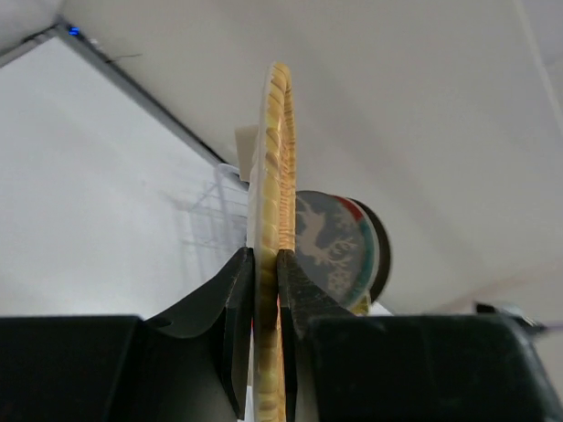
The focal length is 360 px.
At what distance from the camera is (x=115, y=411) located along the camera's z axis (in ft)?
0.111

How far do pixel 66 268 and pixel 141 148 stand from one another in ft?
0.788

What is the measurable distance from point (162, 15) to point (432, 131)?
1.710 ft

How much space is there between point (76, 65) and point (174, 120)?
177mm

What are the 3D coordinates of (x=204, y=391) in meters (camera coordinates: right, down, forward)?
(-0.014, 0.032, 0.062)

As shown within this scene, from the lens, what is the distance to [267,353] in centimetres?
11.8

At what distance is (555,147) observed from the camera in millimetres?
685

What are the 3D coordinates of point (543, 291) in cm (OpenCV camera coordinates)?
(66.1, 20.4, 89.4)

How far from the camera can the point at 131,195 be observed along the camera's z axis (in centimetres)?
51.1

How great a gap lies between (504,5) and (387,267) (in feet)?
1.416

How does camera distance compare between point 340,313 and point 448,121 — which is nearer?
point 340,313

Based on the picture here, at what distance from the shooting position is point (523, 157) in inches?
27.76

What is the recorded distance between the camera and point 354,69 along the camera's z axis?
2.015 feet

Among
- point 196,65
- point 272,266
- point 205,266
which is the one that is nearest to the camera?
point 272,266

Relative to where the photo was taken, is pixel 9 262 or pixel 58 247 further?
pixel 58 247

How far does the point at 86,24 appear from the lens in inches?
23.42

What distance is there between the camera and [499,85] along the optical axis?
612mm

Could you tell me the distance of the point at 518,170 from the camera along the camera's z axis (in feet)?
2.382

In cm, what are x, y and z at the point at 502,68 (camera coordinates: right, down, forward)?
(36.8, -23.7, 59.4)

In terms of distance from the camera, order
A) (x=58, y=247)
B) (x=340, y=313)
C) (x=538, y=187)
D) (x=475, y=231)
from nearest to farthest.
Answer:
(x=340, y=313), (x=58, y=247), (x=538, y=187), (x=475, y=231)

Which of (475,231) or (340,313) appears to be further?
(475,231)

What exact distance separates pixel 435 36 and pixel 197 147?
450 millimetres

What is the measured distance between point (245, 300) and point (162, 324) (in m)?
0.042
